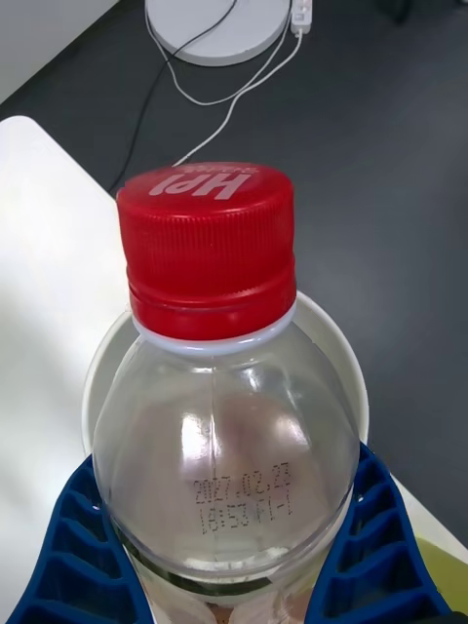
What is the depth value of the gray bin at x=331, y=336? 29.3 centimeters
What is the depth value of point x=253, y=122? 145.6 centimeters
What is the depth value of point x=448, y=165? 135.0 centimeters
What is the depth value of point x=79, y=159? 147.1 centimeters
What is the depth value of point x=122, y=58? 158.8 centimeters
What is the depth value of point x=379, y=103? 143.6 centimeters
